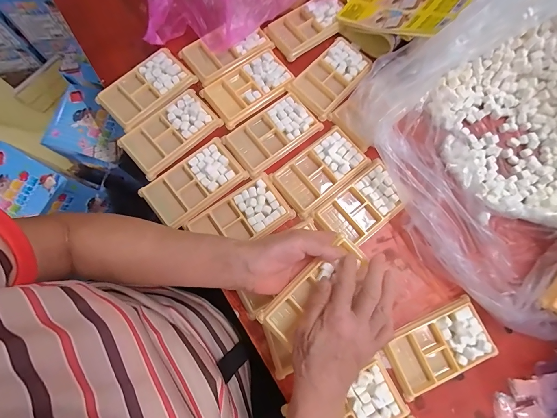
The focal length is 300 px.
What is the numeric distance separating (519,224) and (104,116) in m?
0.760

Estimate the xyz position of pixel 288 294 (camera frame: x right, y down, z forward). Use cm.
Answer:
(1.1, 9.5, 32.7)

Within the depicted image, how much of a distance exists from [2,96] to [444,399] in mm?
1317

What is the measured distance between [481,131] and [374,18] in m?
0.245

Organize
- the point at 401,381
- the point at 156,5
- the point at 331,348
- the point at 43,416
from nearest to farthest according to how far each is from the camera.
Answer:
the point at 43,416 < the point at 331,348 < the point at 401,381 < the point at 156,5

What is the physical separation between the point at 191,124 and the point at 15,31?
740mm

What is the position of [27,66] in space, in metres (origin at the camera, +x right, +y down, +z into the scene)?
(-0.761, -0.433, 0.895)

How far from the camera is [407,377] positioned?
0.376m

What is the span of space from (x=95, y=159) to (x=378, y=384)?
621 mm

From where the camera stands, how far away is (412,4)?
0.441 metres

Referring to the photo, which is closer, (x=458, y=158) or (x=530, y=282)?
(x=530, y=282)

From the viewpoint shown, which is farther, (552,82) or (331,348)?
(552,82)

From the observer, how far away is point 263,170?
0.436 m

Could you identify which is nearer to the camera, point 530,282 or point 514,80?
point 530,282

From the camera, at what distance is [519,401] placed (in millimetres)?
373

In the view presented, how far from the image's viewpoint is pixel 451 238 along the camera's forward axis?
1.294ft

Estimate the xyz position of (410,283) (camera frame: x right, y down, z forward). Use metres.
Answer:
(0.183, 0.103, 0.408)

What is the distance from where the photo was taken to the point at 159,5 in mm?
420

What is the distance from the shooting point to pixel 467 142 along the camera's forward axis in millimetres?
449

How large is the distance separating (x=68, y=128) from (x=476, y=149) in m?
0.740

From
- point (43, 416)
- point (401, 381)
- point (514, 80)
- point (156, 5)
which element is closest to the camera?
point (43, 416)

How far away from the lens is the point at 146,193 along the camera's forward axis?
0.424 meters

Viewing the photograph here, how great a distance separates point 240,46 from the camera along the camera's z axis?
0.478 metres
